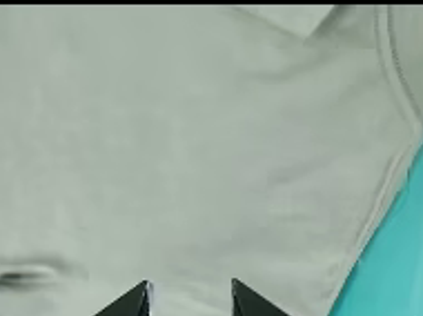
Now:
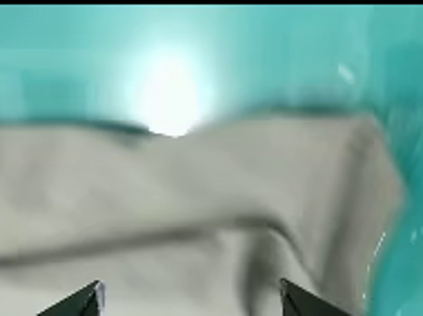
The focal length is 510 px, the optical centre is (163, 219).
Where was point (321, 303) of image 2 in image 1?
on the gripper
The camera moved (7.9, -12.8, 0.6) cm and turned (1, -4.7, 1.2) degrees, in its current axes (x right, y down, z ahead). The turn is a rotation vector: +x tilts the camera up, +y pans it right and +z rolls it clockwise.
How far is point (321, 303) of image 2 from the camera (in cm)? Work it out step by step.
Match in image 1: it moves with the camera, so can't triangulate
Depth by eye: about 15.0 cm
